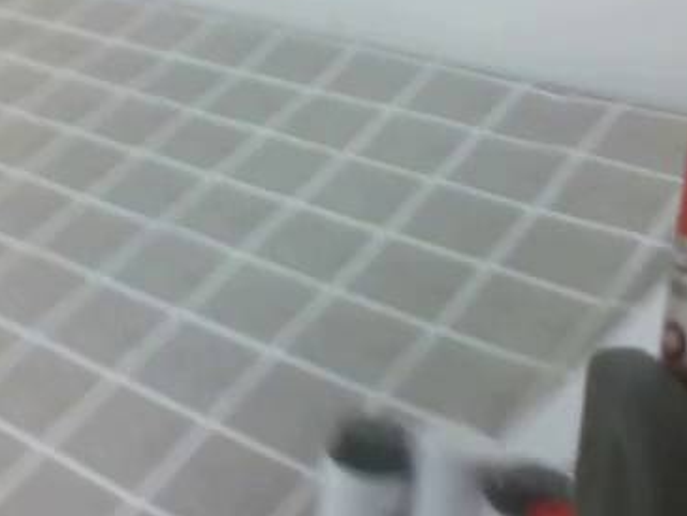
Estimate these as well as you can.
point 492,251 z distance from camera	48cm
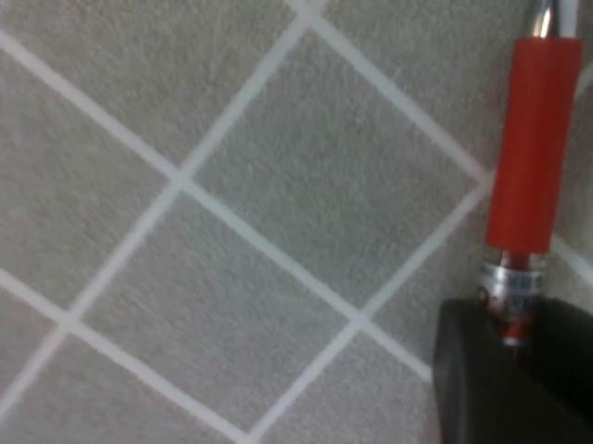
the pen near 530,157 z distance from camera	11cm
